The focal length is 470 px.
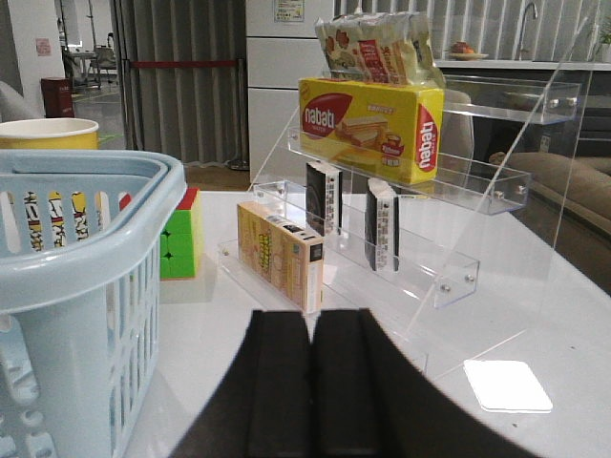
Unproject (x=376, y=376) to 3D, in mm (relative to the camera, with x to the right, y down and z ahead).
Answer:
(13, 28, 85)

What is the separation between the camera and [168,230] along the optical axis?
0.551 meters

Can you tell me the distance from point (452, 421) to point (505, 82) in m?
0.438

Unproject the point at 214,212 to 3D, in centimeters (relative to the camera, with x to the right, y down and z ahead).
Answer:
(-15.3, -1.0, 81.3)

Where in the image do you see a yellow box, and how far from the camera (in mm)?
(279, 252), 521 mm

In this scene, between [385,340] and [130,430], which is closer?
[385,340]

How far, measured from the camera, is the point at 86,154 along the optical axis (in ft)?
1.293

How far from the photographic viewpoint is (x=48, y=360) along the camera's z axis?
0.749 feet

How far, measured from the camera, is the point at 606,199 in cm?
116.6

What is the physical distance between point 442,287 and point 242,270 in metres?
0.287

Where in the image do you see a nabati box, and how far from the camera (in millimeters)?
(372,125), 491 millimeters

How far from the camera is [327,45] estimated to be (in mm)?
578

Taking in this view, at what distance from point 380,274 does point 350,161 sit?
0.491ft

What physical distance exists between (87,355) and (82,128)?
428 millimetres

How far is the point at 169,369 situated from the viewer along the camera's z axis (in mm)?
424

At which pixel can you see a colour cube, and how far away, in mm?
[179,243], 561 mm

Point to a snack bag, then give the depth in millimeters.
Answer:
(377, 43), 508 millimeters

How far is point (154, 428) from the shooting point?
0.359m

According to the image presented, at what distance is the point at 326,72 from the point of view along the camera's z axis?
606 mm

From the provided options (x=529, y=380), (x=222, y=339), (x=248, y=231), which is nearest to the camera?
(x=529, y=380)

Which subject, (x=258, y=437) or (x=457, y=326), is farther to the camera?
(x=457, y=326)
